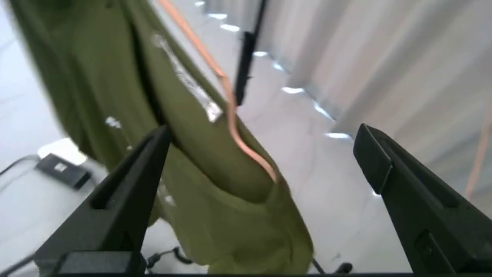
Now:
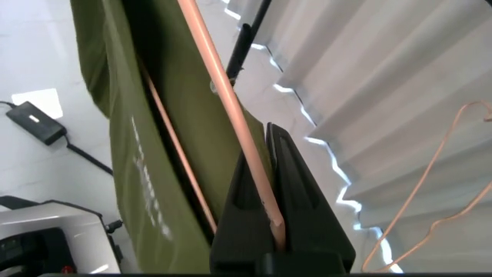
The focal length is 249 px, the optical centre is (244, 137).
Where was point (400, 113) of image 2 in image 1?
[422, 89]
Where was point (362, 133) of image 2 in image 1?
[385, 118]
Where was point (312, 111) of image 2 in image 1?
[328, 107]
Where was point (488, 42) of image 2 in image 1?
out of view
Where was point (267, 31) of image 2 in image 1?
[265, 38]
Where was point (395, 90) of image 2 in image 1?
[411, 67]
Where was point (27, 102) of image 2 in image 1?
[50, 154]
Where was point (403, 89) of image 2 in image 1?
[420, 64]
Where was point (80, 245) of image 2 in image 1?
out of view
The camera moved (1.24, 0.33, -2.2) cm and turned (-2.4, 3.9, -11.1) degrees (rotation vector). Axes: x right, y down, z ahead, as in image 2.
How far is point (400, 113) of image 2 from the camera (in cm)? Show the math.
In image 1: (422, 89)
Lens distortion: small
Corrected for the turn = (422, 89) rotated by (2.4, -3.9, 11.1) degrees = (405, 113)
Disparity in x = 405 - 400 = 5 px, too small to triangulate
Depth by eye ~ 110.2 cm
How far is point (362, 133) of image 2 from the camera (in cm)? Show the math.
In image 1: (385, 118)
Lens distortion: small
Corrected for the turn = (385, 118) rotated by (2.4, -3.9, 11.1) degrees = (366, 133)
Disparity in x = 366 - 362 = 4 px, too small to triangulate
Depth by eye ~ 130.7 cm
